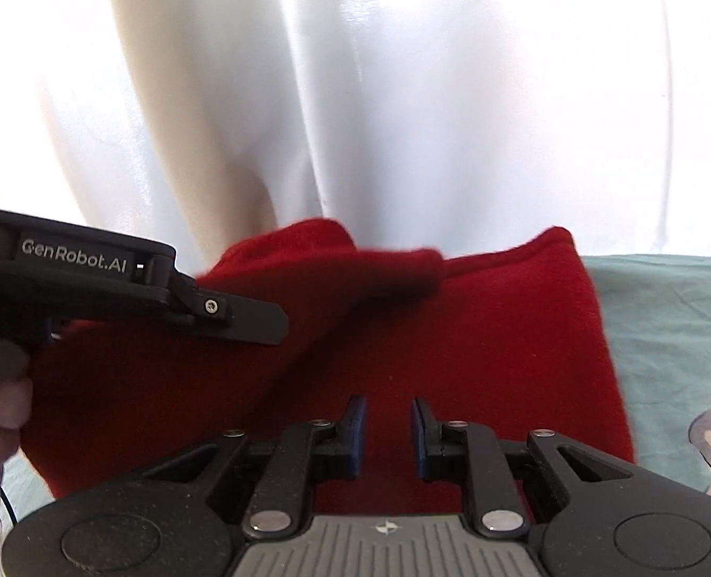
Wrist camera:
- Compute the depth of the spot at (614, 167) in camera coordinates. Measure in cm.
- 26.1 cm.
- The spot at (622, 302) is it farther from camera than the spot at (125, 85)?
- No.
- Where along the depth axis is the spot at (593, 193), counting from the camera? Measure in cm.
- 28.0 cm.
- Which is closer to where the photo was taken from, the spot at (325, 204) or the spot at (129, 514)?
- The spot at (129, 514).
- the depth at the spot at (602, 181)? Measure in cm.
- 27.1 cm.
